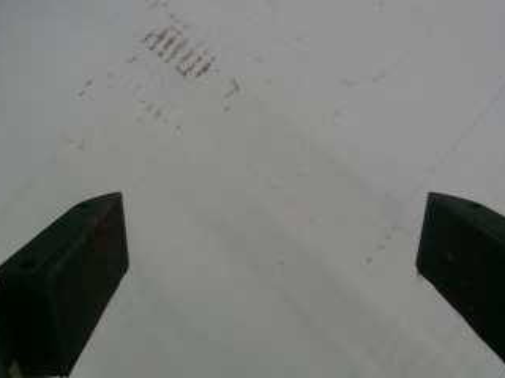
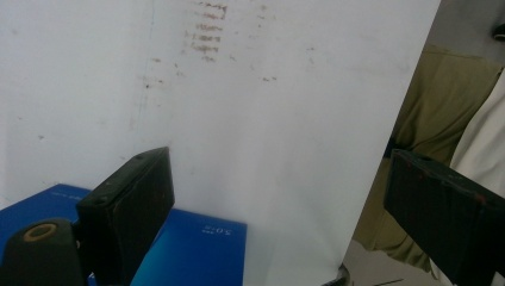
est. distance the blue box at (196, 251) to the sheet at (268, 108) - 0.173m.
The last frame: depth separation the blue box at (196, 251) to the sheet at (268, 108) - 0.042m.
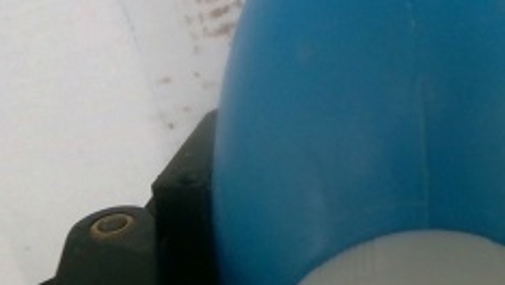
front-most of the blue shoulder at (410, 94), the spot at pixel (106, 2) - The blue shoulder at (410, 94).
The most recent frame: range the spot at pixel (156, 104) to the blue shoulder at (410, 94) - 0.283m.
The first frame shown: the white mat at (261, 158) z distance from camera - 0.284m.
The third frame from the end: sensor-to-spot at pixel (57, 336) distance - 0.063m.
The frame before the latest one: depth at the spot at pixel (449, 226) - 0.069m.
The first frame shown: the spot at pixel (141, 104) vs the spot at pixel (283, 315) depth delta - 0.070m.
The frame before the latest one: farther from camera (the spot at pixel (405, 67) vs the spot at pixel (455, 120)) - The spot at pixel (455, 120).
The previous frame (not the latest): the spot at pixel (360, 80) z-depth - 0.297m.
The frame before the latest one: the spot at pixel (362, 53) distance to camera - 0.291m.
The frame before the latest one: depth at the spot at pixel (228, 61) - 0.293m.
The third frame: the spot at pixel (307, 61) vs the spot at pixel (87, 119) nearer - The spot at pixel (307, 61).
